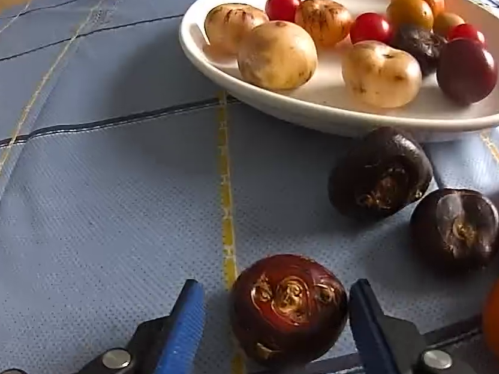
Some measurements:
(1) A puck slides from the blue cloth at pixel (42, 207) horizontally toward the right border of the image. Will it go over the image's central vertical line?
a: no
b: yes
Solution: b
(2) To get rid of the part of the blue cloth at pixel (42, 207) with a single half-width crop, which side should I cut away, right or left?
a: left
b: right
Solution: a
